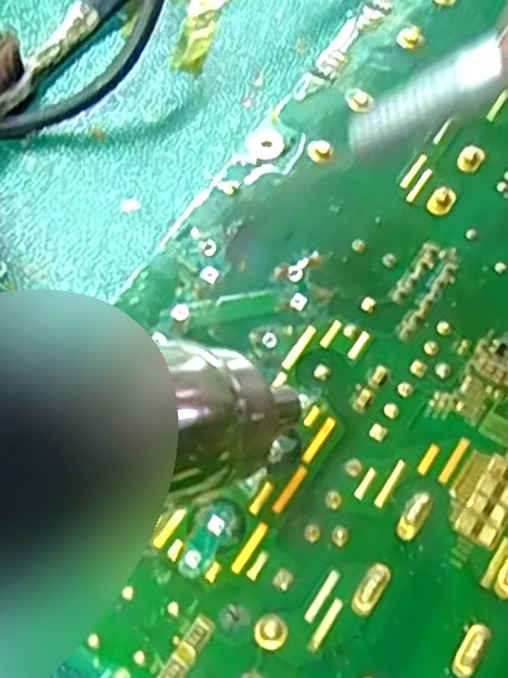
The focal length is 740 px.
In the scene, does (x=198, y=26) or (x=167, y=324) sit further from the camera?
(x=198, y=26)

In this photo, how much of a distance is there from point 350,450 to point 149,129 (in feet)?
0.441

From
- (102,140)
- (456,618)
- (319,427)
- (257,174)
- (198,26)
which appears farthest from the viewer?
(198,26)

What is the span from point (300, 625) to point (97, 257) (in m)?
0.122

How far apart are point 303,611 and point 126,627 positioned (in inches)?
1.22

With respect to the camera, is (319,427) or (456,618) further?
(319,427)

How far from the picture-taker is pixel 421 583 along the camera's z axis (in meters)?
0.125

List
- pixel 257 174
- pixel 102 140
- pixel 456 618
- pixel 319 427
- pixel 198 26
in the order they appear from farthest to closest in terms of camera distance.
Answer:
pixel 198 26
pixel 102 140
pixel 257 174
pixel 319 427
pixel 456 618

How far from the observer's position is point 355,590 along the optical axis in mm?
126

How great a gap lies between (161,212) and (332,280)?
0.247 feet

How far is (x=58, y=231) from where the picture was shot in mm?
213

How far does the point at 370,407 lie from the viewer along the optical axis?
14.3cm

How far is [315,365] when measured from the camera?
0.149 metres

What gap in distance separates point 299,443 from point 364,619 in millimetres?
35

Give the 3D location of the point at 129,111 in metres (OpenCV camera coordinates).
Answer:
(-0.036, -0.067, 0.237)

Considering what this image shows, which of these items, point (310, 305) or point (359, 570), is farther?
point (310, 305)

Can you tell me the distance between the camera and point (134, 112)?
23.7cm

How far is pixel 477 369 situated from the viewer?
145 mm

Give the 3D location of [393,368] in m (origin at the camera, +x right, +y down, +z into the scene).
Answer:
(0.028, 0.006, 0.147)

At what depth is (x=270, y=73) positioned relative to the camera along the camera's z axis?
0.804ft

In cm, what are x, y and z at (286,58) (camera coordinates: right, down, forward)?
(1.1, -8.7, 24.8)

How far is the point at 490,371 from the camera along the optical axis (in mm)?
145
